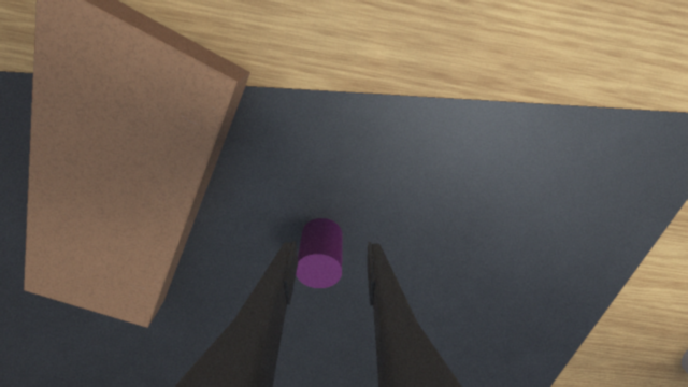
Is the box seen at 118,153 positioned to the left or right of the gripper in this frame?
left
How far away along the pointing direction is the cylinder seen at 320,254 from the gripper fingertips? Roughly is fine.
5 cm
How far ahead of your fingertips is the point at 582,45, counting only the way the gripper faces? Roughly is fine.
9 cm
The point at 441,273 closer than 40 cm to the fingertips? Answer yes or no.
yes
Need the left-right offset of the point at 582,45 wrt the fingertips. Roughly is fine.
right: 12 cm
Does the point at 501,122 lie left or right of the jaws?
right
